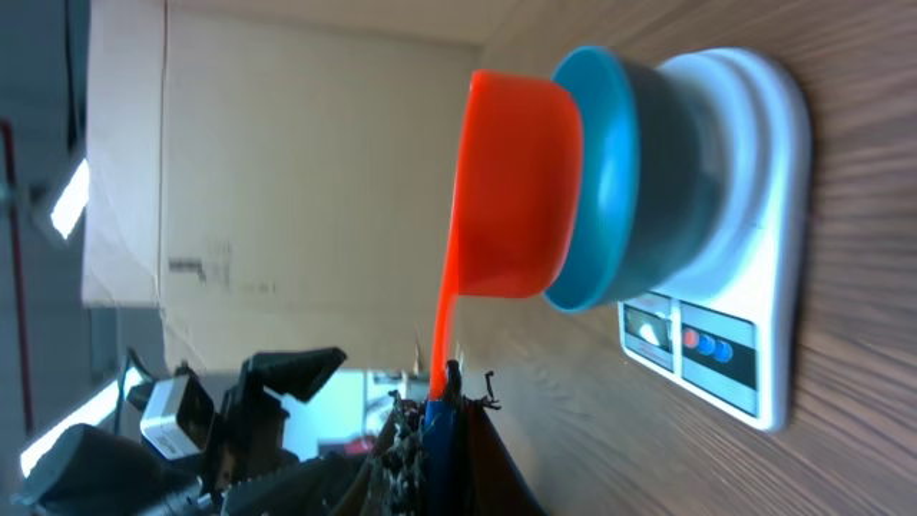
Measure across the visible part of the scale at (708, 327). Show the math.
Real span ≈ 21.2 cm
Edge pixels: (699, 396), (731, 49)
Span in the image = √((731 − 699)² + (396 − 49)²) = 348 px
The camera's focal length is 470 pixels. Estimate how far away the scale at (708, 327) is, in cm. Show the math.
Distance from the camera = focal length × real span / span in the image = 470 × 21.2 / 348 = 28.6 cm
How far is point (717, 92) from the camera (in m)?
0.256
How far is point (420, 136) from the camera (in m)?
1.029
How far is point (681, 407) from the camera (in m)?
0.341
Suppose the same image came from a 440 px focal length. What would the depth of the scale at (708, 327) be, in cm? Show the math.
Distance from the camera = focal length × real span / span in the image = 440 × 21.2 / 348 = 26.8 cm
